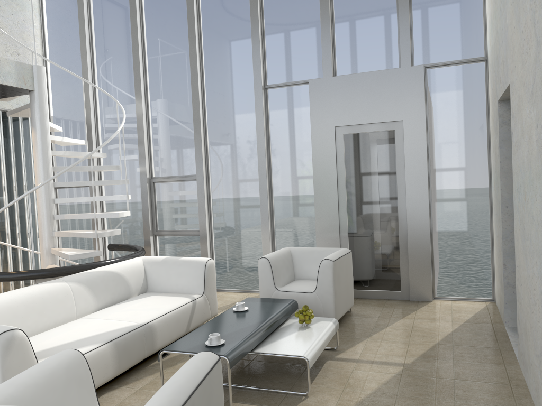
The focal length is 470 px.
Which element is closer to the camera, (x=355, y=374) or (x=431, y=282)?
(x=355, y=374)

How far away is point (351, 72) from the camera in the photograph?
569cm

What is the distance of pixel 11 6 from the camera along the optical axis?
6804 mm

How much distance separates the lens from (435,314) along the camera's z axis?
16.0ft

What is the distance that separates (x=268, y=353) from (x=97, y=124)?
512 centimetres

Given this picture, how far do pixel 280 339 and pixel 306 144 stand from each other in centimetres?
302

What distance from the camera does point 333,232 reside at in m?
5.77

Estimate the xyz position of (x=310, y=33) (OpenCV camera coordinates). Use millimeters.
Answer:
(497, -2111, 5840)

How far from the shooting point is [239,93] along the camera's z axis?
6.23m

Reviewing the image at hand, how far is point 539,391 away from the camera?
273 centimetres

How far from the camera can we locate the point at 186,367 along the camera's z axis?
1920mm

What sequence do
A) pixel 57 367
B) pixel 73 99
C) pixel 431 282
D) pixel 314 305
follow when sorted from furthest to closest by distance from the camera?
pixel 73 99 → pixel 431 282 → pixel 314 305 → pixel 57 367

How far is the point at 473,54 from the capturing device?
521 centimetres

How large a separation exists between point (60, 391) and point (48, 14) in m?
6.95

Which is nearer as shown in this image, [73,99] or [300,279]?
[300,279]

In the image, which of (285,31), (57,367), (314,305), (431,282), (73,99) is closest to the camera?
(57,367)

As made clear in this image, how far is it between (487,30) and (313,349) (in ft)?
12.9

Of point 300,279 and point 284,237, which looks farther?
point 284,237

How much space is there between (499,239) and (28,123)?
659cm

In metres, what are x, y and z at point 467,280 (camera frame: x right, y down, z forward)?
(2.24, 0.89, 5.36)

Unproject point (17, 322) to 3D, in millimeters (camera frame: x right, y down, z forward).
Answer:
(-1878, 883, 3474)

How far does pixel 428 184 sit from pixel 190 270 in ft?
9.41

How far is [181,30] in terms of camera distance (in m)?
6.47
